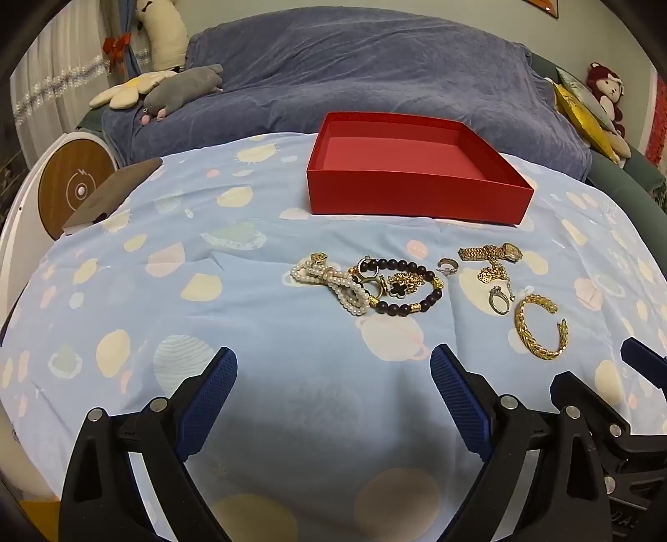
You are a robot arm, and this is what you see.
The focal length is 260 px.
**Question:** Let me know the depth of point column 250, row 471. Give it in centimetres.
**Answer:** I'd estimate 11 centimetres.

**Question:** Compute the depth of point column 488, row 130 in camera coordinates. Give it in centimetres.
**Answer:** Depth: 69 centimetres.

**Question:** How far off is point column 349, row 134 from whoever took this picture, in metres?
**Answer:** I'd estimate 0.39 metres.

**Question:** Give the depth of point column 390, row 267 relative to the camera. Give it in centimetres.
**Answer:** About 20 centimetres.

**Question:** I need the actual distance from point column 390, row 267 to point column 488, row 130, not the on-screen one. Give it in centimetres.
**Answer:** 88 centimetres or so.

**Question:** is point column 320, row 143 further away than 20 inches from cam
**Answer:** Nope.

